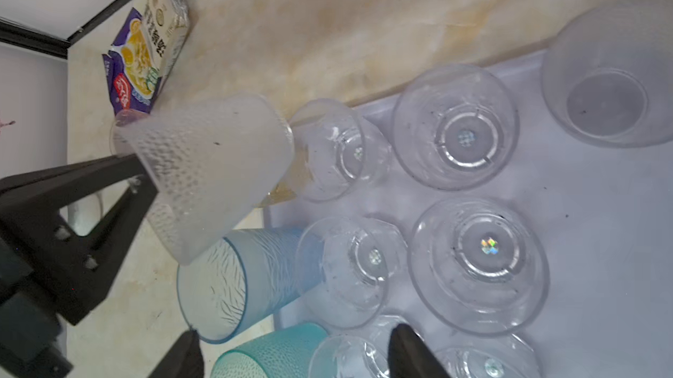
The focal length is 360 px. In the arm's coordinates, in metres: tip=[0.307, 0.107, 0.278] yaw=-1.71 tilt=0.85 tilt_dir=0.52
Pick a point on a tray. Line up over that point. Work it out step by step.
Tray: at (652, 335)
Going straight down, the gripper lands at: (466, 245)
Offset right in the picture ≈ 0.113 m
Offset up in the picture ≈ -0.050 m
Picture right, in the arm's axes = (cos(yaw), sin(yaw)) = (cos(-1.71), sin(-1.71)) = (-0.139, -0.990)
Picture up, in the arm's axes = (-sin(yaw), cos(yaw)) = (0.990, -0.139)
Move = offset right × picture right + offset up × picture up = 0.113 × (-0.139, -0.990) + (-0.050) × (0.990, -0.139) = (-0.065, -0.105) m
Target = tip + move = (0.307, 0.107) + (-0.065, -0.105) = (0.242, 0.002) m
Distance to move = √((-0.065)² + (-0.105)²) = 0.123 m
Already lined up (within 0.02 m)? 0.123 ≥ 0.02, so no
